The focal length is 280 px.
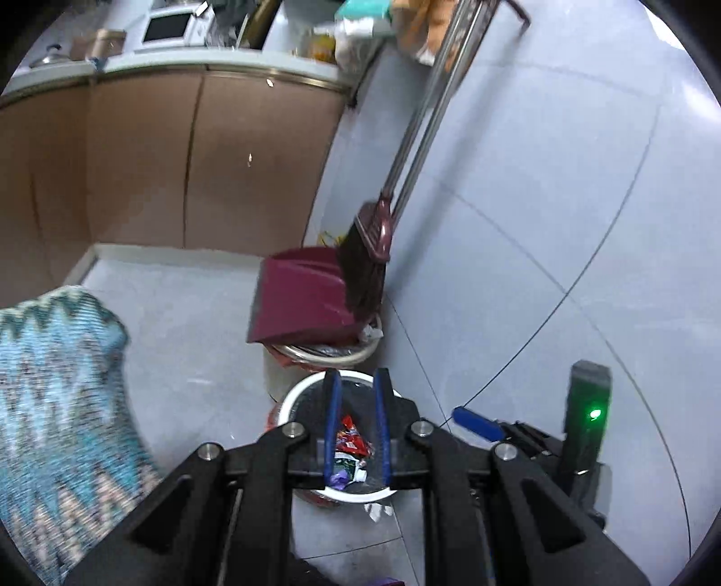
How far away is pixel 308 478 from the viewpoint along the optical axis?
6.5 cm

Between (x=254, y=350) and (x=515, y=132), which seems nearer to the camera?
(x=515, y=132)

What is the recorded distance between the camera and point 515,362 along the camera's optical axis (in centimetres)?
33.3

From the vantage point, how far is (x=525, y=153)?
0.313 metres

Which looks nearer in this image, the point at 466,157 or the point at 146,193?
the point at 466,157

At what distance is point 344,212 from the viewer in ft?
2.502

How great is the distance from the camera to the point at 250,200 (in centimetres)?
84.7

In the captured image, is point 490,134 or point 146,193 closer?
point 490,134

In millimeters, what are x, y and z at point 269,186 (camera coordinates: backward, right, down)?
(-833, -291, -389)

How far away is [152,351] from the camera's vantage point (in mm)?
637

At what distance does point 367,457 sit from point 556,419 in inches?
15.49

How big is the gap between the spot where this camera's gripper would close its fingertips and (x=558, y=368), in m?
0.288

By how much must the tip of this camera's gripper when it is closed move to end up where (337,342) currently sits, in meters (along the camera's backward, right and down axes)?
(-0.402, -0.037, 0.042)

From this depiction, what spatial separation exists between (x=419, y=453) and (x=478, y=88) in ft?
1.983

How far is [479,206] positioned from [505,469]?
0.447 m

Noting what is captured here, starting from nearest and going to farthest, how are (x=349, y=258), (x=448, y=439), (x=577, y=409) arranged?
1. (x=448, y=439)
2. (x=577, y=409)
3. (x=349, y=258)

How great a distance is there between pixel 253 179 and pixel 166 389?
69.3cm

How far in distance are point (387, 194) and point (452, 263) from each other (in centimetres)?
17.0

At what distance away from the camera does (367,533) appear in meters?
0.480

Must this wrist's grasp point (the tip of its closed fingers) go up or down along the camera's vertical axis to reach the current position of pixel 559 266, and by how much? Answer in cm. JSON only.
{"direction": "up", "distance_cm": 8.2}

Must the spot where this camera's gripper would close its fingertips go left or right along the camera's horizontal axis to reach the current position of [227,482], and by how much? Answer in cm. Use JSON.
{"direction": "left", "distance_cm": 3.7}

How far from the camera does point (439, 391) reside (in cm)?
47.9

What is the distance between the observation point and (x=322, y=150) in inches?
31.18

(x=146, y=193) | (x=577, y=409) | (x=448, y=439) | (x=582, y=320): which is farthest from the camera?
(x=146, y=193)

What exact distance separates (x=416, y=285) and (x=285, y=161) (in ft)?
1.925

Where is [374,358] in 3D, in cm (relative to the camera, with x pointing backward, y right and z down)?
(-72.5, 4.8, 14.6)

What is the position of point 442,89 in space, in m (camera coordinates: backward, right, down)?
(-0.333, 0.140, -0.346)
